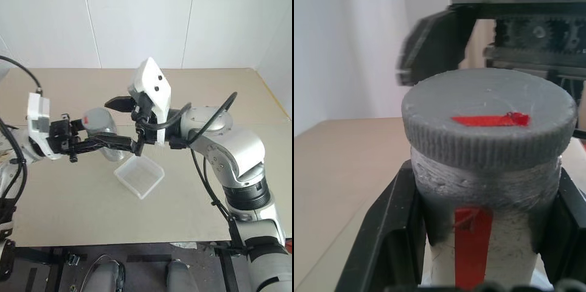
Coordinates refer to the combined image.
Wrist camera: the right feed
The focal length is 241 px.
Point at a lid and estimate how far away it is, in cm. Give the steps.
Location: (490, 125)
Edge pixels: (403, 118), (575, 118)
Size in the image = 575 - 403 = 172 px
True size ≈ 4.3 cm
Distance = focal length * true size / size in the image = 241 * 4.3 / 172 = 6.0 cm
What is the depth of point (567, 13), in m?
0.104
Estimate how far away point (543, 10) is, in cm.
10.6
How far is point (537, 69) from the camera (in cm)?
11.9
